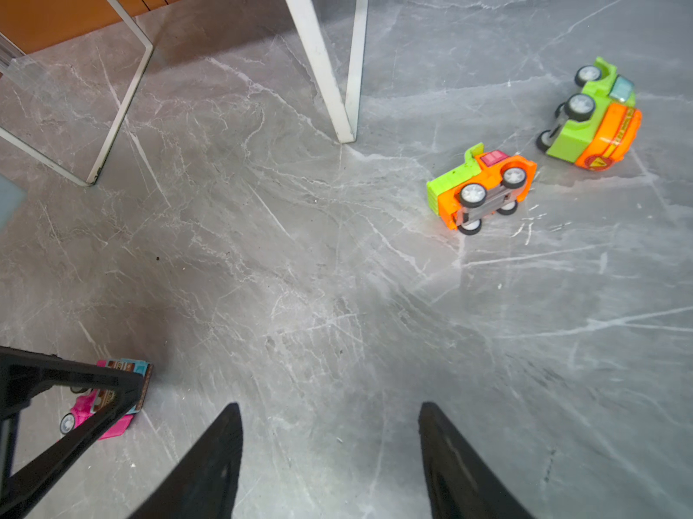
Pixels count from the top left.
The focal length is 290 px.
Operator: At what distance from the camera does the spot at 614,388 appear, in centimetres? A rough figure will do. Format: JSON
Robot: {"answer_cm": 14}
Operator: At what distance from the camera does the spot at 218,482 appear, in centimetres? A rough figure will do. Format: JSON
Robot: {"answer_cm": 8}
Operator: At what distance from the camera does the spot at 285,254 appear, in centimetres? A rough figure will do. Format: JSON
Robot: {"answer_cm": 20}
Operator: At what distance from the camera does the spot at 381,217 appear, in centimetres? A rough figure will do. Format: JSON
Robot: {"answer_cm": 20}
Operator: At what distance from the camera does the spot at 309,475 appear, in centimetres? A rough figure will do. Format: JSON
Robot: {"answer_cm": 15}
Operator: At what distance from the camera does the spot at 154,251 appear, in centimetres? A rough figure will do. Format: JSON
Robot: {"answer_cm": 24}
